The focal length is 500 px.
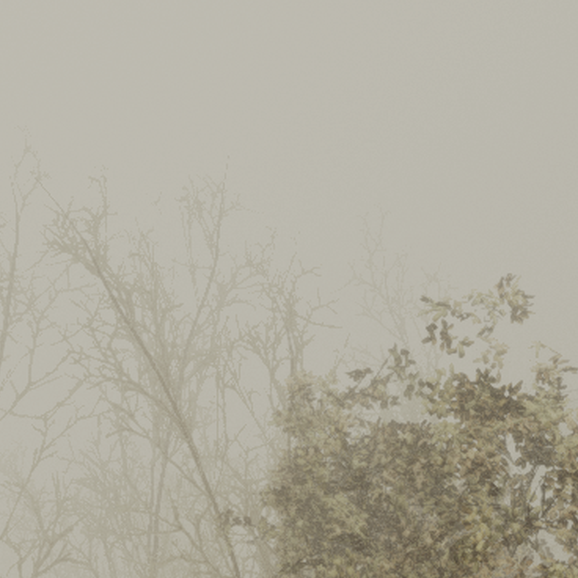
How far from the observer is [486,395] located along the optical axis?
5.75 m

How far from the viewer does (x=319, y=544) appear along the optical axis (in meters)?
7.24

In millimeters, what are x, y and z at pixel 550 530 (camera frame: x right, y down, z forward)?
(2804, 2634, 4986)

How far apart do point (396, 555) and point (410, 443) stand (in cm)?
175

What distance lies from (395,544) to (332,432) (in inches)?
86.8

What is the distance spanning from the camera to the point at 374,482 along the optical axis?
706 centimetres

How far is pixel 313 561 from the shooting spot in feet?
20.9

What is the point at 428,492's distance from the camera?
20.8 ft

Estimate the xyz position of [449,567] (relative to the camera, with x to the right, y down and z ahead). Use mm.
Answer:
(2138, 3752, 6192)

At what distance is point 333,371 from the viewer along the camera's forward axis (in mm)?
9048

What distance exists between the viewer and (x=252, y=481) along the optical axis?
29.6 ft

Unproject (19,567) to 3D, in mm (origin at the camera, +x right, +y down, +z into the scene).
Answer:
(-4432, 4734, 8209)

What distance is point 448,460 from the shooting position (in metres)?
5.53

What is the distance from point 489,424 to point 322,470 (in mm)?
2353

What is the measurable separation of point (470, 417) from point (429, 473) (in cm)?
95
